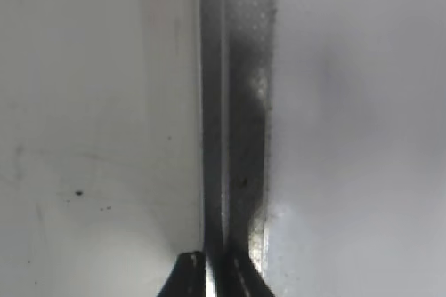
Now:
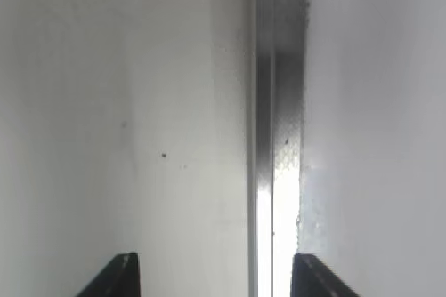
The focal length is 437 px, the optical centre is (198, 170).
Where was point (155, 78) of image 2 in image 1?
[61, 79]
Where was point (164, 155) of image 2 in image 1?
[79, 193]
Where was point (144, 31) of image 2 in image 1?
[40, 5]
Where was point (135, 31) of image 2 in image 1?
[26, 4]
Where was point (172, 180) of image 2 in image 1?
[93, 226]
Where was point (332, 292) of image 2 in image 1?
on the gripper
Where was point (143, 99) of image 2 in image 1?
[45, 109]
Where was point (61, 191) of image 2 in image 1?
out of view
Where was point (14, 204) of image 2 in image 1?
out of view
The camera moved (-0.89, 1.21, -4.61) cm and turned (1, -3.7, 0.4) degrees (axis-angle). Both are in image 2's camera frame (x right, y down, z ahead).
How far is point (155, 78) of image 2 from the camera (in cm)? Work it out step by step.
Same point in image 1: (61, 79)
Lens distortion: small
Corrected for the turn = (61, 79) rotated by (-1, 3.7, -0.4) degrees = (91, 89)
Parallax in x = 91 - 155 = -64 px
Pixels from centre = 91 - 198 = -107 px
Depth = (focal length * move right - pixels from centre * move ahead) / parallax = (437 * (-0.89) - (-107) * (-4.61)) / (-64) = (-388.93 - 493.27) / (-64) = -882.2 / (-64) = 13.8 cm
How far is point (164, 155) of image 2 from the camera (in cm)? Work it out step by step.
Same point in image 1: (79, 193)
Lens distortion: small
Corrected for the turn = (79, 193) rotated by (-1, 3.7, -0.4) degrees = (109, 201)
Parallax in x = 109 - 164 = -55 px
Pixels from centre = 109 - 198 = -89 px
Depth = (focal length * move right - pixels from centre * move ahead) / parallax = (437 * (-0.89) - (-89) * (-4.61)) / (-55) = (-388.93 - 410.29) / (-55) = -799.22 / (-55) = 14.5 cm
